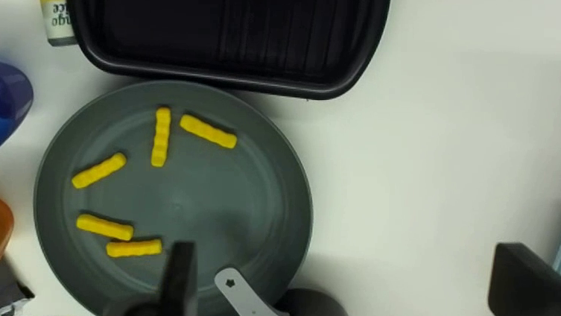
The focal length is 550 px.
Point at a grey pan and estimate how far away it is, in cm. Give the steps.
Location: (225, 197)
Edges: (36, 181), (310, 226)
Size in pixels = √((310 − 36)² + (226 − 181)²) = 278 px
True size ≈ 25.1 cm
Distance from the camera = focal length × true size / size in pixels = 550 × 25.1 / 278 = 49.7 cm
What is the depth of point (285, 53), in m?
0.476
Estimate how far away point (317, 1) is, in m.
0.460
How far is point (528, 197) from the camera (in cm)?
51.6
